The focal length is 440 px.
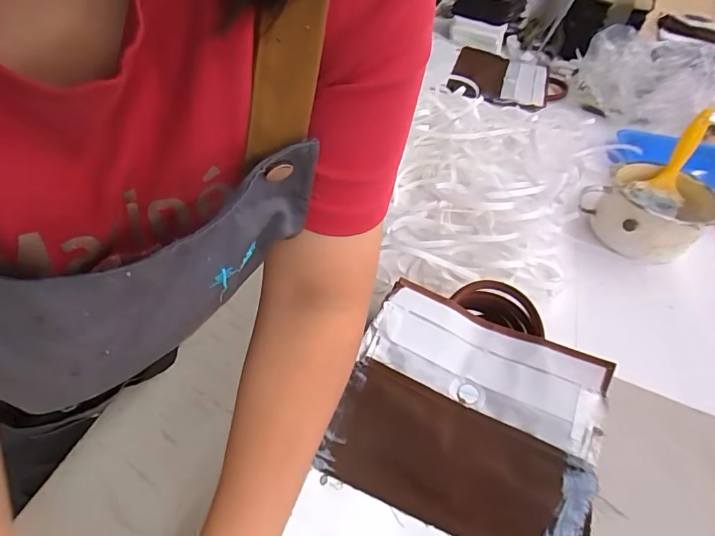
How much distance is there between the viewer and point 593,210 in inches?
28.64

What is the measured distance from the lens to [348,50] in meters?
0.20

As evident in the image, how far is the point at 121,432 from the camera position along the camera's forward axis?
16.16 inches

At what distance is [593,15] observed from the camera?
3.532 feet

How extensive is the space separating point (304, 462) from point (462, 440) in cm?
19.3

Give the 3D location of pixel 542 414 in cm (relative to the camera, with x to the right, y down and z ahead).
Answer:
(18.1, 14.5, 44.4)

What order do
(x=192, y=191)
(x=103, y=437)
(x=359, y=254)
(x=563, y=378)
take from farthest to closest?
(x=563, y=378) → (x=103, y=437) → (x=359, y=254) → (x=192, y=191)

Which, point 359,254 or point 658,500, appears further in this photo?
point 658,500

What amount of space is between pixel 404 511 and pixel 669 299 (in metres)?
0.53

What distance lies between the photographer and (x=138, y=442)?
0.41 metres

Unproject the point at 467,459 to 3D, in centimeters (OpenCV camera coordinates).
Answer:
(10.0, 17.9, 41.4)

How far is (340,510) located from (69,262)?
0.31 metres

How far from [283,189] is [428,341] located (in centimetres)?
28.9

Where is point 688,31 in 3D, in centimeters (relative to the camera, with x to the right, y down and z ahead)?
(104.1, -75.2, 145.9)

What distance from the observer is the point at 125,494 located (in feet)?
1.25

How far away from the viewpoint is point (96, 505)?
14.65 inches

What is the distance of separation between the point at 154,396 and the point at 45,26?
1.201 ft

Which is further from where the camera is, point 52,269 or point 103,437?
point 103,437

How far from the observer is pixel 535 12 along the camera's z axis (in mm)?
1249

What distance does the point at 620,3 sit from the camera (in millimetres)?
1054

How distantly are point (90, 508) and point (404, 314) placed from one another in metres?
0.34

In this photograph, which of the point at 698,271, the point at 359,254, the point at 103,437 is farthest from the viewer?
the point at 698,271

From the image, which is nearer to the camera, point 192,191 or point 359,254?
point 192,191
